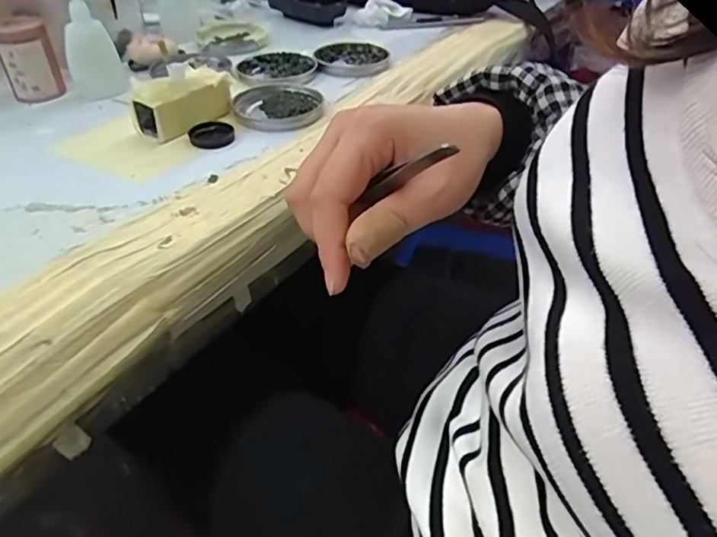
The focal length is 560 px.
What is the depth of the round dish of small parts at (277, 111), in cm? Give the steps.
Opposite edges: (231, 108), (324, 108)
Physical size ≈ 8.2 cm
Size in the image = 324 − 231 = 93 px
Depth = focal length × physical size / size in the image = 560 × 8.2 / 93 = 49.4 cm
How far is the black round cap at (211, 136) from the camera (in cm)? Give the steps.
Opposite edges: (188, 137), (234, 132)
Physical size ≈ 3.8 cm
Size in the image = √((234 − 188)² + (137 − 132)²) = 46 px
Depth = focal length × physical size / size in the image = 560 × 3.8 / 46 = 46.3 cm
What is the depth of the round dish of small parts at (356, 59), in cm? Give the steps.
Opposite edges: (314, 57), (390, 57)
Physical size ≈ 8.0 cm
Size in the image = 390 − 314 = 76 px
Depth = focal length × physical size / size in the image = 560 × 8.0 / 76 = 58.9 cm
